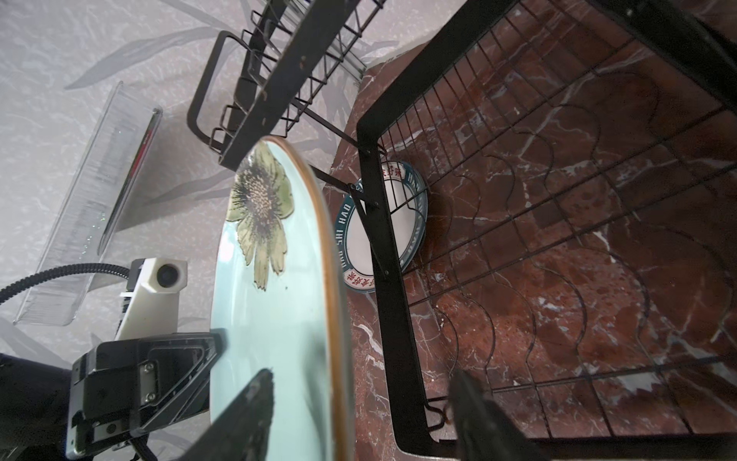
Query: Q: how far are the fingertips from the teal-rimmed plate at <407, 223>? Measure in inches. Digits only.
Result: 11.1
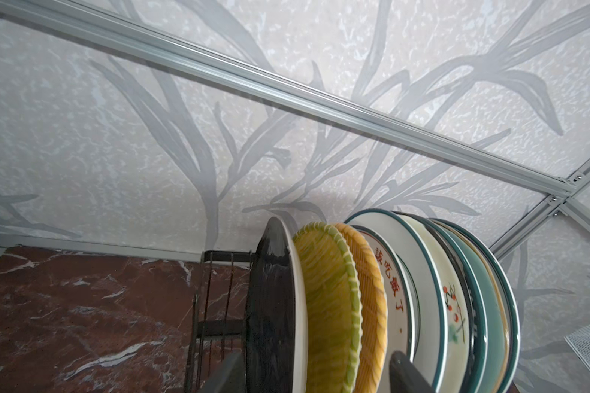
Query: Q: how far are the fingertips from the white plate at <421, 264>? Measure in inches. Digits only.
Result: 5.4
